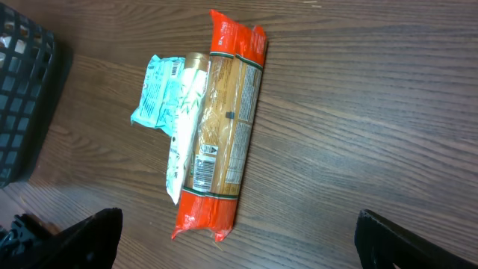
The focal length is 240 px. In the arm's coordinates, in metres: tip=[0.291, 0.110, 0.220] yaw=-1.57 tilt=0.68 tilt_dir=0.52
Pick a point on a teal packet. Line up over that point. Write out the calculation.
Teal packet: pixel (153, 114)
Going straight down, the gripper lands at: (305, 186)
Offset right in the picture ≈ -0.223 m
Offset up in the picture ≈ 0.104 m
Picture right, in the arm's axes = (cos(yaw), sin(yaw)) = (cos(-1.57), sin(-1.57)) = (0.001, -1.000)
Picture up, in the arm's axes = (-sin(yaw), cos(yaw)) = (1.000, 0.001)
Move = offset right × picture right + offset up × picture up = -0.223 × (0.001, -1.000) + 0.104 × (1.000, 0.001) = (0.104, 0.223) m
New position = tip + move = (0.291, 0.110) + (0.104, 0.223) = (0.395, 0.333) m
Length of the move = √(0.104² + 0.223²) = 0.246 m
Already lined up (within 0.02 m)? 0.246 ≥ 0.02, so no
